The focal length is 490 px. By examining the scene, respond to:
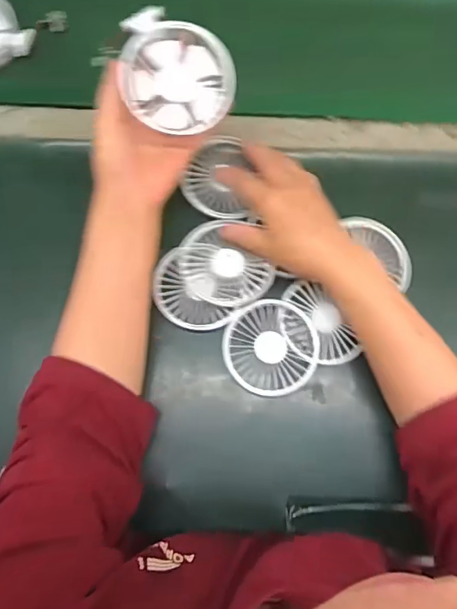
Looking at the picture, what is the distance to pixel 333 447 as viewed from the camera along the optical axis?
46.0 centimetres

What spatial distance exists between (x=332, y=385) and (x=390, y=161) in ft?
0.792

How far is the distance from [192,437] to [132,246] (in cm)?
18.5

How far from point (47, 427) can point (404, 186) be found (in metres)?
0.408

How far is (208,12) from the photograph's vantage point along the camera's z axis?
623mm

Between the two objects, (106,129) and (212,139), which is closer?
(106,129)

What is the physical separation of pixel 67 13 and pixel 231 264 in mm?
351

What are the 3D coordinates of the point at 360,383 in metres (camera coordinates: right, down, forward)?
(0.127, 0.076, 0.471)

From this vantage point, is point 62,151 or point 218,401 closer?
point 218,401

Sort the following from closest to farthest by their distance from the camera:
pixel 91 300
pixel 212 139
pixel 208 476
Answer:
pixel 91 300 → pixel 208 476 → pixel 212 139

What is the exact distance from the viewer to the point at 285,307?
47.2cm

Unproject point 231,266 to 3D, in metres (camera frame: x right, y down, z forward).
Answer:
(0.003, -0.036, 0.469)

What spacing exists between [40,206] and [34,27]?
19.4cm

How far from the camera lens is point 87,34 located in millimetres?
560

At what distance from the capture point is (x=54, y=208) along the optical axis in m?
0.553

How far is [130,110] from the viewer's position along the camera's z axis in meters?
0.415

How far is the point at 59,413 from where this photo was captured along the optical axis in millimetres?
374

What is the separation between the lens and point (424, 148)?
51.8 cm

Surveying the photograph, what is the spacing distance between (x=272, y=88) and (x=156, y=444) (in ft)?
1.650

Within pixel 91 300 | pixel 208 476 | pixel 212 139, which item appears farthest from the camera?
pixel 212 139

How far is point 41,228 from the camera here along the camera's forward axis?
0.541m

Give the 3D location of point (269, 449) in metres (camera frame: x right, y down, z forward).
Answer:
(0.038, 0.135, 0.458)

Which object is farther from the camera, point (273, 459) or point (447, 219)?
point (447, 219)
